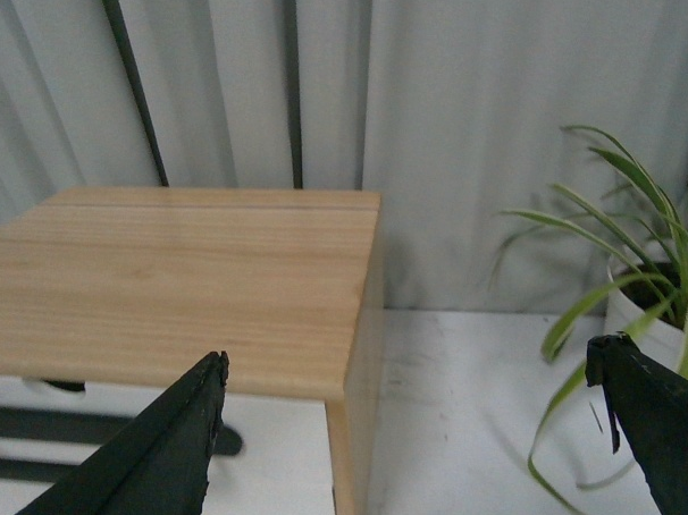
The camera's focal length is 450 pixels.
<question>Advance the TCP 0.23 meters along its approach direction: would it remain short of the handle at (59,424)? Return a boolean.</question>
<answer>False</answer>
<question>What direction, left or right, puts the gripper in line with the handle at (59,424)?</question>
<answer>left</answer>
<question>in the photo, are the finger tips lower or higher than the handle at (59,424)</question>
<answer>Higher</answer>
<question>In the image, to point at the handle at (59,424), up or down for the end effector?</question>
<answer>down</answer>
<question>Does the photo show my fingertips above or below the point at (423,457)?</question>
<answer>Above</answer>
